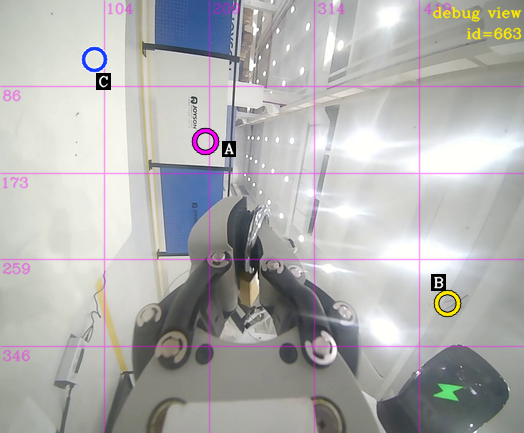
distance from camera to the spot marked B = 3.66 m.
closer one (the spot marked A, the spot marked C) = The spot marked C.
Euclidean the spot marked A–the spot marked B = 5.18 m.
